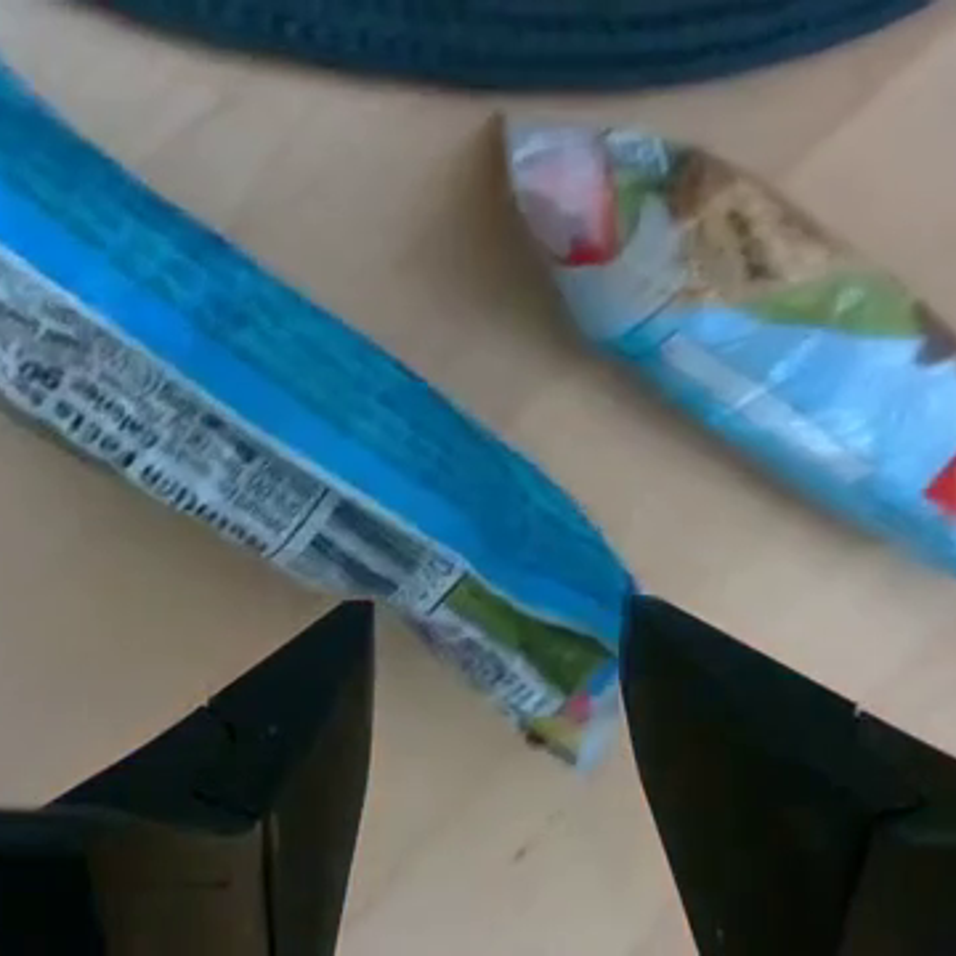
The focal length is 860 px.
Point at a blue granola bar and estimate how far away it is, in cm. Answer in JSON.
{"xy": [147, 373], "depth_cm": 8.6}
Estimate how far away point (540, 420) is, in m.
0.132
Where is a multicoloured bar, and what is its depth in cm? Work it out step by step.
Pixel: (797, 359)
Endpoints: (722, 437), (858, 256)
Span in pixels = √((858 - 722)² + (437 - 256)²) = 226 px
Actual span ≈ 3.1 cm
Depth = focal length × actual span / span in pixels = 860 × 3.1 / 226 = 11.8 cm
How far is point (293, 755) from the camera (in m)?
0.065
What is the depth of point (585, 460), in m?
0.136
